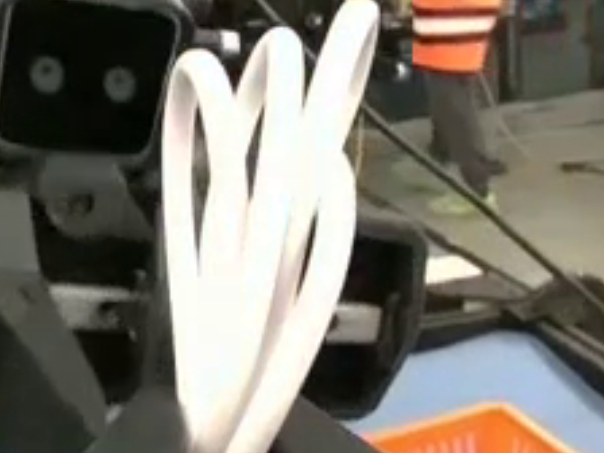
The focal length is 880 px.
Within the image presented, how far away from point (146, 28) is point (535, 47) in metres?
4.93

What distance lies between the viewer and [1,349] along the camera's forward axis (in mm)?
157

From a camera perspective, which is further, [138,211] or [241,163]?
[138,211]

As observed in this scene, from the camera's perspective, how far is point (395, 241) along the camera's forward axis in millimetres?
212

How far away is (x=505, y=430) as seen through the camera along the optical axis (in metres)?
0.43

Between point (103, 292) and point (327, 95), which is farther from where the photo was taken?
point (103, 292)

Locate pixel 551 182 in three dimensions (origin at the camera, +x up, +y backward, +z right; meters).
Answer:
(0.181, -4.038, 1.035)

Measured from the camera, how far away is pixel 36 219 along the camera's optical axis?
0.655 feet

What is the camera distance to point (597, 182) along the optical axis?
3.97 meters

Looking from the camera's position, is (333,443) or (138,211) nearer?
(333,443)

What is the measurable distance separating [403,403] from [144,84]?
0.40 metres

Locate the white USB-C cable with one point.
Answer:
(254,268)

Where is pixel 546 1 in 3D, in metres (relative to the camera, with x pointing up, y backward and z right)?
(1.124, -4.834, 1.196)

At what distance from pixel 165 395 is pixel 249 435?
0.01 m

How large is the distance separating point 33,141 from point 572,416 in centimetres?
42.2

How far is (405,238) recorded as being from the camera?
21.3 cm

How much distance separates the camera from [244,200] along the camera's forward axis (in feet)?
0.34

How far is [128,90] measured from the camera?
201 mm
